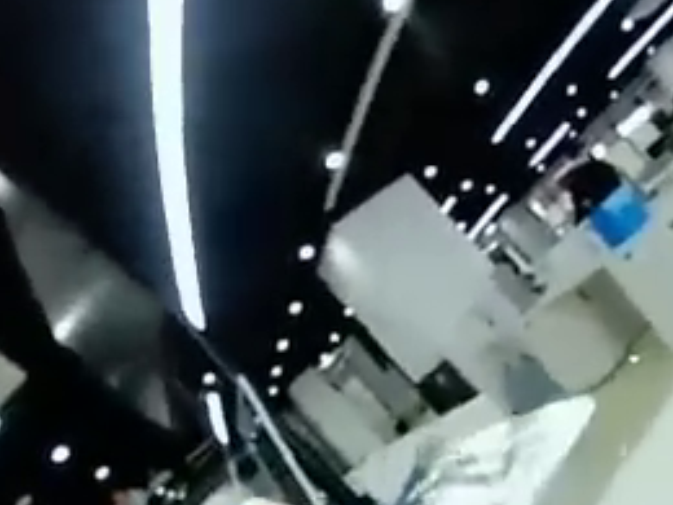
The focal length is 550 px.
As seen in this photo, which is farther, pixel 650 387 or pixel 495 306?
pixel 495 306

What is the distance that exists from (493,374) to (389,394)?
1270 millimetres

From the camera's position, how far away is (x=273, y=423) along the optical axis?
0.66 meters

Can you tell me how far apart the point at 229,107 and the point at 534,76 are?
3329 millimetres

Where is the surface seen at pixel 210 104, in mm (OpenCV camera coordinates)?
(-748, -865, 3023)

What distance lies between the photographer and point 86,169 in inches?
101.23

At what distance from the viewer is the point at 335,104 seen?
373.5 centimetres

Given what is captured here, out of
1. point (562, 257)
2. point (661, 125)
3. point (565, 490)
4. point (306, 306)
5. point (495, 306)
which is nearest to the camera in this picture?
point (565, 490)

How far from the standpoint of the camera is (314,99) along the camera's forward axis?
3554 mm

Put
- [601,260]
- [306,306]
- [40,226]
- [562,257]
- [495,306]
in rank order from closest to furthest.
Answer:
[40,226] < [601,260] < [562,257] < [495,306] < [306,306]

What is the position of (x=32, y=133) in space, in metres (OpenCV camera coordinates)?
(-1.402, -0.599, 2.159)

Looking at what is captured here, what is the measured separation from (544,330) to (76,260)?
11.301 feet

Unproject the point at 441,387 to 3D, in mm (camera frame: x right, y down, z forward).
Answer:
(944, 1220, 4753)

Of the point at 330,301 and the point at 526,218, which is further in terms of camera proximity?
the point at 330,301

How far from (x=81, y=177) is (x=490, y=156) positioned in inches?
153.87

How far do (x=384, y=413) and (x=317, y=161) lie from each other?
2584 millimetres

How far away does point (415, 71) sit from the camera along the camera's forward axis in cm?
411.2

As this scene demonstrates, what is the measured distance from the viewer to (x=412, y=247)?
496.4cm

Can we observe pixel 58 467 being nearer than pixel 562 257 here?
No

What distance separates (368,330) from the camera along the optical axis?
5.25 meters

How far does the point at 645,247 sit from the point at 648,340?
3.866 feet

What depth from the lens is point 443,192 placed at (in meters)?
5.23

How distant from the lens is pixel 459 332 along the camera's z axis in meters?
4.56
